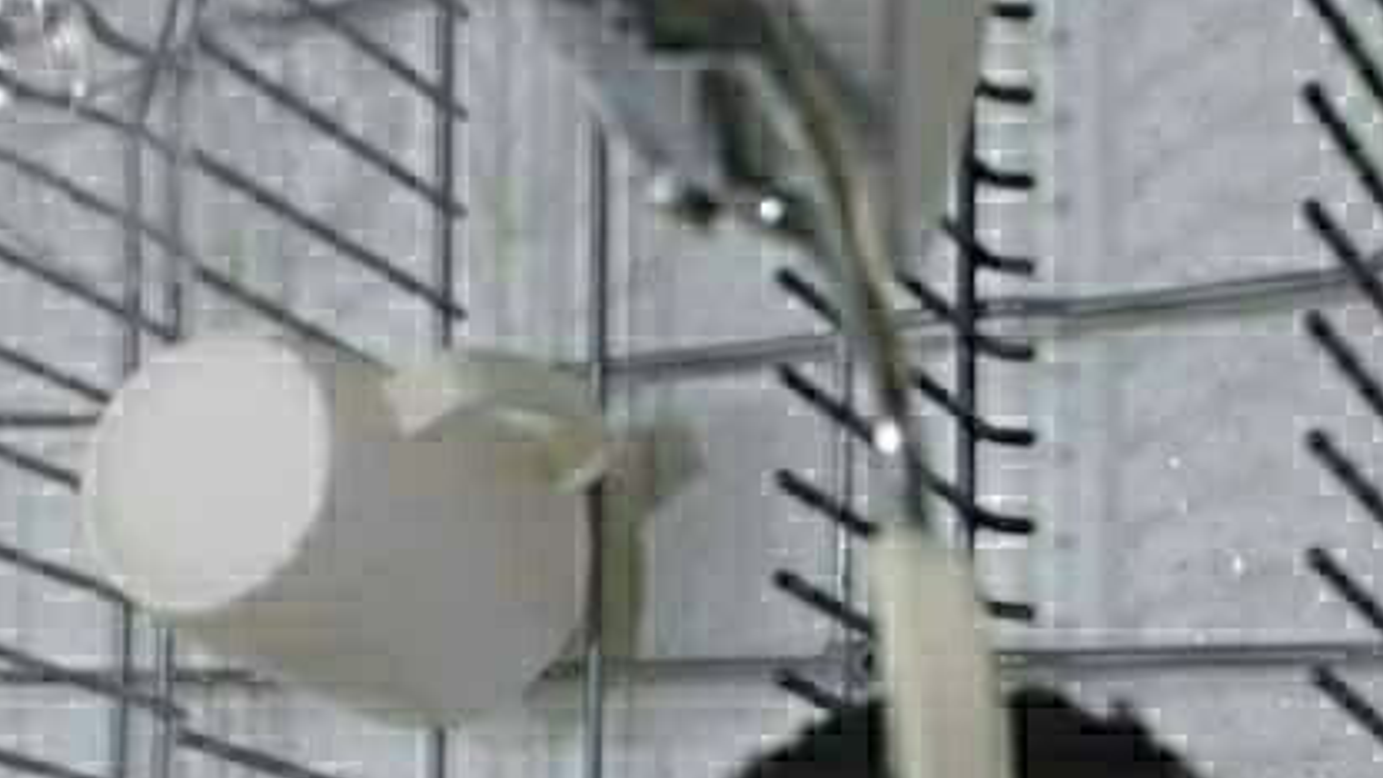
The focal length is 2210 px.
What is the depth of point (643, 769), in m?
0.494
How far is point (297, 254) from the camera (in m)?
0.530
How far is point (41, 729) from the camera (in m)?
0.562
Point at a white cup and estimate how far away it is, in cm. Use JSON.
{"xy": [314, 517], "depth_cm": 40.7}
